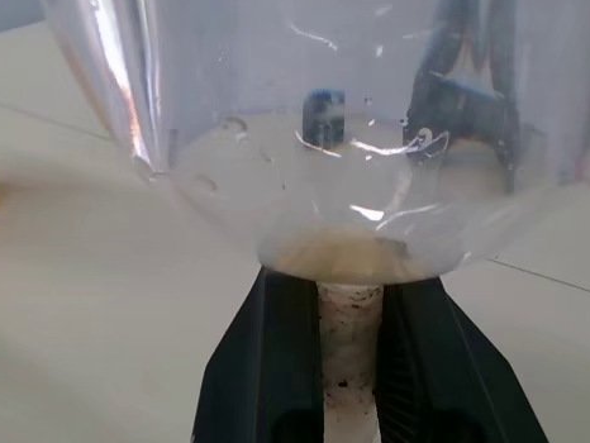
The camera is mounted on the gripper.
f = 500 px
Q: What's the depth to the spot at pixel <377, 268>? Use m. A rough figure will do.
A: 0.07 metres
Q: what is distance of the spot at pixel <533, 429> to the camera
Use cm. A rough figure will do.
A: 6 centimetres
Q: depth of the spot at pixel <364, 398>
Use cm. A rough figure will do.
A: 8 centimetres
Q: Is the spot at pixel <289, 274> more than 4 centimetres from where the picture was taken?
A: Yes
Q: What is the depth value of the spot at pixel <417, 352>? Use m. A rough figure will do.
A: 0.06 metres
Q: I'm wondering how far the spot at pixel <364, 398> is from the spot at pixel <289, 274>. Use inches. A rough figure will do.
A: 1 inch
